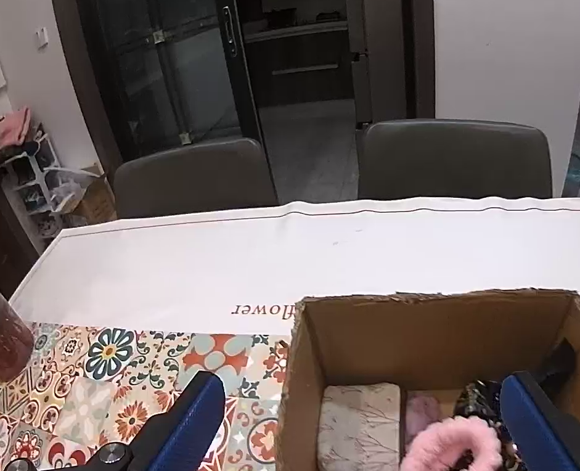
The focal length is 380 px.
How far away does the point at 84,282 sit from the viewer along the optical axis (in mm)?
669

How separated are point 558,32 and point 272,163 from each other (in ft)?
6.345

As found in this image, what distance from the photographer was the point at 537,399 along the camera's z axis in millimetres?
78

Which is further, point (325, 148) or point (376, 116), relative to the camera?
point (325, 148)

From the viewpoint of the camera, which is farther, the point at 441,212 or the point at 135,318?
the point at 441,212

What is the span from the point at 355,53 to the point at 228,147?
1049mm

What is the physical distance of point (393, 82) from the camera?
1456 mm

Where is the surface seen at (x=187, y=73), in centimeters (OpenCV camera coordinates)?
(-48.0, -72.3, 155.1)

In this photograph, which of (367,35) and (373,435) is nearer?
(373,435)

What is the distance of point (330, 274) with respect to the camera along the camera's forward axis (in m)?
0.547

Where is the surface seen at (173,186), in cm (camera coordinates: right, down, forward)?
(-25.1, -10.6, 78.4)

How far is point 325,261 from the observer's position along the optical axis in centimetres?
57.2

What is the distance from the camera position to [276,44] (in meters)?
3.176

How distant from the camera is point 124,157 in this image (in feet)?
6.095

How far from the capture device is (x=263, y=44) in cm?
319.1

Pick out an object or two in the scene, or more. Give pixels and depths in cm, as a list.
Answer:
- grey printed pouch [360, 433]: 30.2 cm
- pink fluffy scrunchie [450, 455]: 26.3 cm
- open cardboard box [453, 335]: 29.2 cm

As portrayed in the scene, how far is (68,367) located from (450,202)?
0.700 m

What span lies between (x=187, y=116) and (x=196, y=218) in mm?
1123
